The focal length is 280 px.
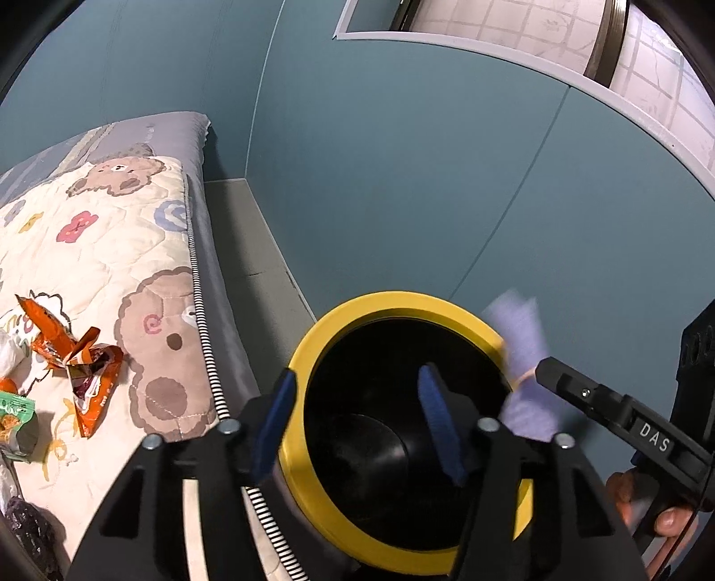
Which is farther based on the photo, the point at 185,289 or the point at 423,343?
the point at 423,343

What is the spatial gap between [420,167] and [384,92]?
0.204 metres

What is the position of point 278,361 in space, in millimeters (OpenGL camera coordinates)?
(-242, -174, -802)

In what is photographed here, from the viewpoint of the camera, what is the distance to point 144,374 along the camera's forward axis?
0.173 metres

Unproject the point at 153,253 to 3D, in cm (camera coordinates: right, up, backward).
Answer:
(-24.7, 6.2, -26.2)

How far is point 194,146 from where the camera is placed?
657mm

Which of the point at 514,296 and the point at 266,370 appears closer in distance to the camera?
the point at 514,296

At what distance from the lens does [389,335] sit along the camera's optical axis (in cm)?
30.1

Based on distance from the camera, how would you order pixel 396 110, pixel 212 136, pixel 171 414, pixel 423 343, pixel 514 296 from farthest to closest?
pixel 212 136 → pixel 396 110 → pixel 514 296 → pixel 423 343 → pixel 171 414

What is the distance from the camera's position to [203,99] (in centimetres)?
97.0

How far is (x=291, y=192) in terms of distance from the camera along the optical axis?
915 mm

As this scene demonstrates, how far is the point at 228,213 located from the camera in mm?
1213

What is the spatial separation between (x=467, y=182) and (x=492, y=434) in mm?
385

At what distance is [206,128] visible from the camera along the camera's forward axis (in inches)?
39.45

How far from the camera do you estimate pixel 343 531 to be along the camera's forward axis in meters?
0.128

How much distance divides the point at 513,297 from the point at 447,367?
0.139m

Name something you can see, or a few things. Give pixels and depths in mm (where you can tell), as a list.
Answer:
- blue wall [447, 179]: 389 mm
- green packet [18, 416]
- dark bag [27, 528]
- bear-print quilt [112, 250]
- bin [389, 301]: 279 mm
